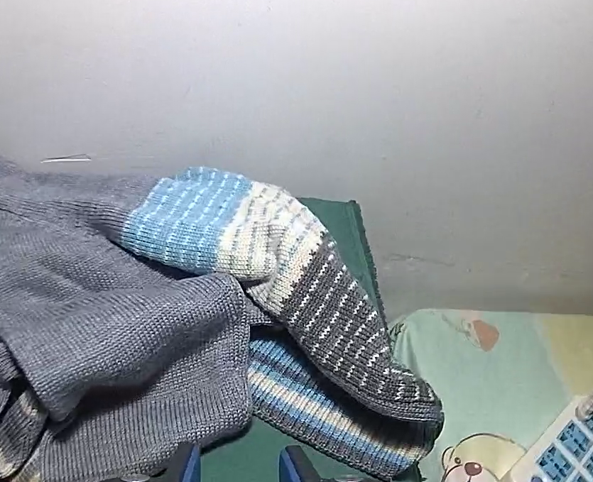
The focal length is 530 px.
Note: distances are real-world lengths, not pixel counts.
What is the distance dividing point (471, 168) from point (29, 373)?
41.3 cm

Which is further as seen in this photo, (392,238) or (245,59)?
(392,238)

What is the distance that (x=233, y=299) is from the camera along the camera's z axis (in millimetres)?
298

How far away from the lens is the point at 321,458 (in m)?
0.279

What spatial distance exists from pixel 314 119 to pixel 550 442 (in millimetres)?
355

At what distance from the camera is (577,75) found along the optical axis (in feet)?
1.393

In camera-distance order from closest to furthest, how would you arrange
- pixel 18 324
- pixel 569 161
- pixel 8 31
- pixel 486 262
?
pixel 18 324
pixel 8 31
pixel 569 161
pixel 486 262

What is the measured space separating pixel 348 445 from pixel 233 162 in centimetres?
26.1

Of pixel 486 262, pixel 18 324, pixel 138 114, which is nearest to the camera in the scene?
pixel 18 324

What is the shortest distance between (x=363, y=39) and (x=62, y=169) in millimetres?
273

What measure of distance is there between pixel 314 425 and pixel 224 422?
5.4cm

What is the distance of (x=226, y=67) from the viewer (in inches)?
15.56

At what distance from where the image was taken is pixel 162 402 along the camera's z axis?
27.5cm

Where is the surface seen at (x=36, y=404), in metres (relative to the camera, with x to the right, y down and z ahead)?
(-0.136, 0.082, 0.242)

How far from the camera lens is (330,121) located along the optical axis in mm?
437

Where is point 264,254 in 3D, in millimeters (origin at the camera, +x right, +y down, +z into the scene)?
(-19, 8, 320)

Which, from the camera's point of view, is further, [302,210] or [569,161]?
[569,161]

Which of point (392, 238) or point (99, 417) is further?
point (392, 238)

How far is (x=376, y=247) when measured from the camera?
528mm

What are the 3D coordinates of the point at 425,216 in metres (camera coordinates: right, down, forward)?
(0.127, -0.026, 0.513)

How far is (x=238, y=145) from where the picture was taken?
441mm

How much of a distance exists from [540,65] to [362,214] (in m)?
0.222

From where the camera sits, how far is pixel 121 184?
0.374 m
